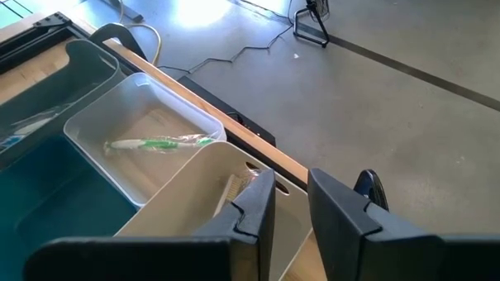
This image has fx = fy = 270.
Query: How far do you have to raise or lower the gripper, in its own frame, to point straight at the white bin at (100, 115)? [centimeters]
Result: down 5.2 centimetres
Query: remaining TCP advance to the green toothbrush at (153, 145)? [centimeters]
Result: about 23.5 centimetres
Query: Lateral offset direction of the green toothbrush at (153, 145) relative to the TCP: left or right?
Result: left
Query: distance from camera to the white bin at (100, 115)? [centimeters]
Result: about 36.7 centimetres
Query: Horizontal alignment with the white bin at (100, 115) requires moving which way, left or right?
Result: left
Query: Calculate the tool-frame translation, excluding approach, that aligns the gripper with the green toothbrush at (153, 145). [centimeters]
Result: left 16.9 centimetres, down 8.8 centimetres
